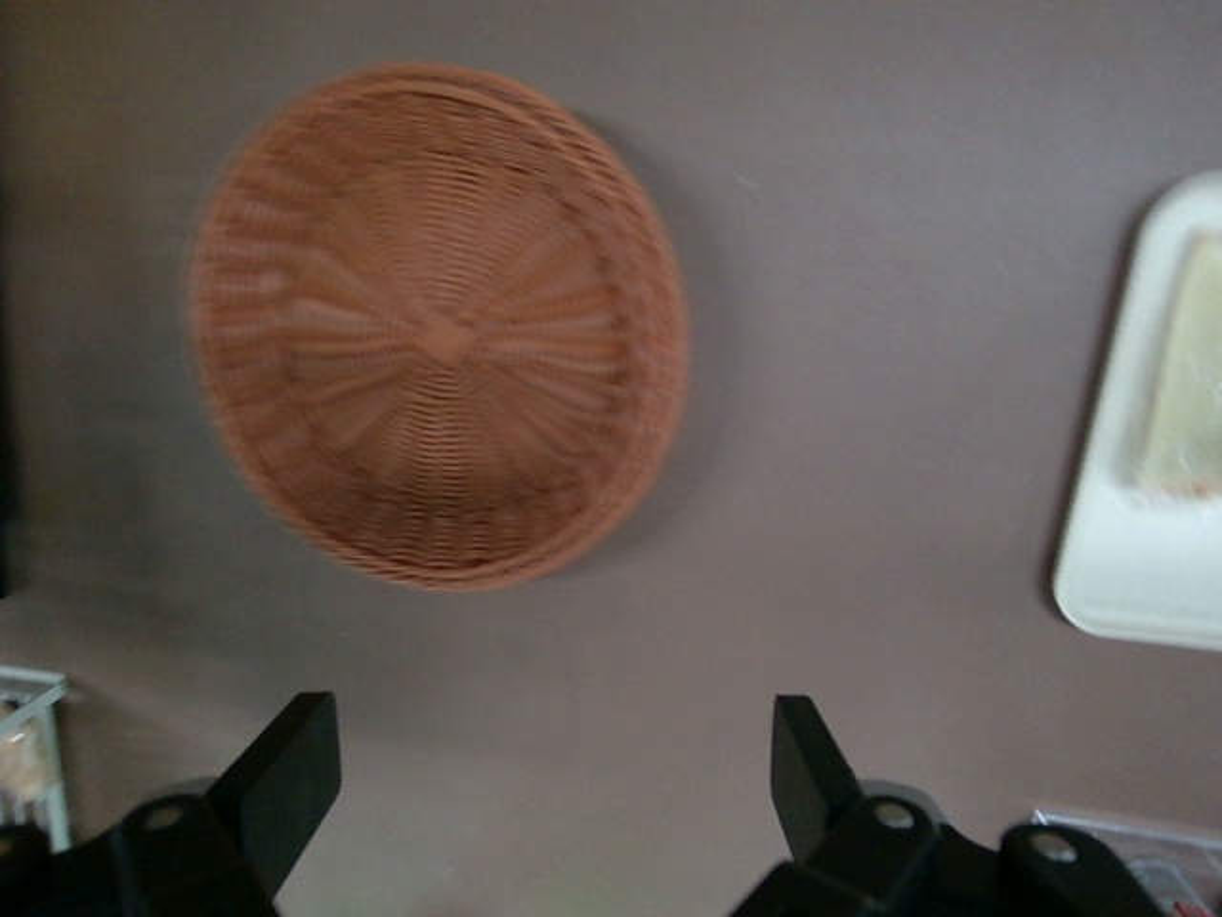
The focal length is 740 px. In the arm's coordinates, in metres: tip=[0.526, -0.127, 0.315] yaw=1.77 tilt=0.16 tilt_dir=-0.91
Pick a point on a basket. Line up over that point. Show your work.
Basket: pixel (440, 323)
Spot straight below the gripper: (656, 452)
Offset right in the picture ≈ -0.135 m
Offset up in the picture ≈ 0.071 m
Picture right, in the arm's axes = (cos(yaw), sin(yaw)) = (cos(1.77), sin(1.77)) = (-0.198, 0.980)
Picture up, in the arm's axes = (-sin(yaw), cos(yaw)) = (-0.980, -0.198)
Move = offset right · picture right + offset up · picture up = -0.135 · (-0.198, 0.980) + 0.071 · (-0.980, -0.198) = (-0.043, -0.146) m
Goal = tip + move = (0.526, -0.127) + (-0.043, -0.146) = (0.483, -0.273) m
Length of the move = √((-0.043)² + (-0.146)²) = 0.152 m
Lined up before the move (within 0.02 m)? 0.152 ≥ 0.02, so no
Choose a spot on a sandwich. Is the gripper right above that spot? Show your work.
Sandwich: pixel (1188, 373)
Spot straight below the gripper: (656, 452)
Offset right in the picture ≈ 0.297 m
Offset up in the picture ≈ 0.040 m
Picture right, in the arm's axes = (cos(yaw), sin(yaw)) = (cos(1.77), sin(1.77)) = (-0.198, 0.980)
Picture up, in the arm's axes = (-sin(yaw), cos(yaw)) = (-0.980, -0.198)
Move = offset right · picture right + offset up · picture up = 0.297 · (-0.198, 0.980) + 0.040 · (-0.980, -0.198) = (-0.098, 0.283) m
Goal = tip + move = (0.526, -0.127) + (-0.098, 0.283) = (0.428, 0.156) m
Length of the move = √((-0.098)² + 0.283²) = 0.299 m
Lined up (within 0.02 m)? 0.299 ≥ 0.02, so no
